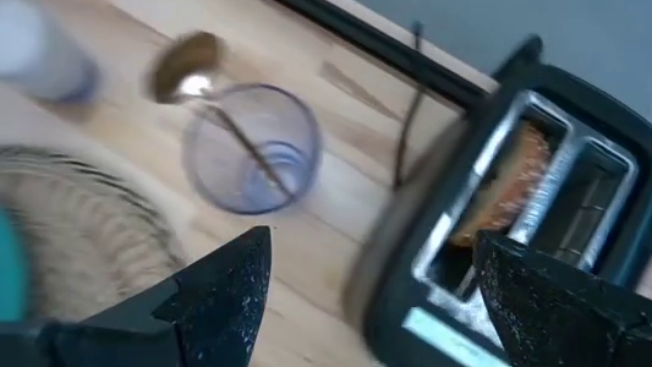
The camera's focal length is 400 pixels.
Q: If I'm looking through this camera, how far away is the spot at (153, 110)? Use a full sentence.
A: The camera depth at the spot at (153, 110) is 413 mm.
Q: Give a pixel on the bagel, and its distance along the optical axis in millimetres.
A: (507, 187), 240 mm
Q: the gold spoon or the spot at (273, 235) nearer to camera
Use a full sentence.
A: In the depth comparison of the gold spoon and the spot at (273, 235), the closer one is the gold spoon.
